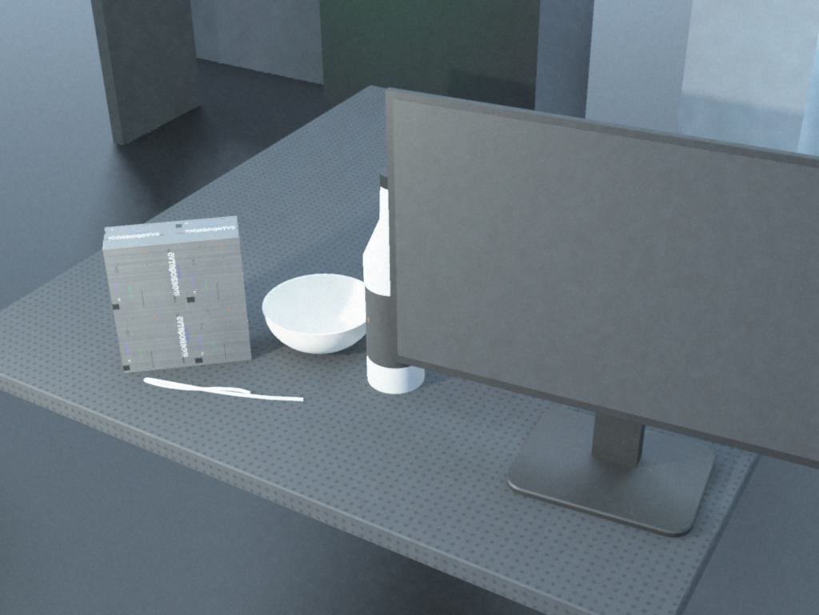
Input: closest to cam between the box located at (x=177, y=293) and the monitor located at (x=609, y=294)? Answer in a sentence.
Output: Between the box located at (x=177, y=293) and the monitor located at (x=609, y=294), the one closer to the camera is the monitor.
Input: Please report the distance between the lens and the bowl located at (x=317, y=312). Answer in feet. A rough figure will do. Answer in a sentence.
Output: The camera sees the bowl located at (x=317, y=312) at a depth of 5ft.
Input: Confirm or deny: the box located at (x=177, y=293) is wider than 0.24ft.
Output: Yes.
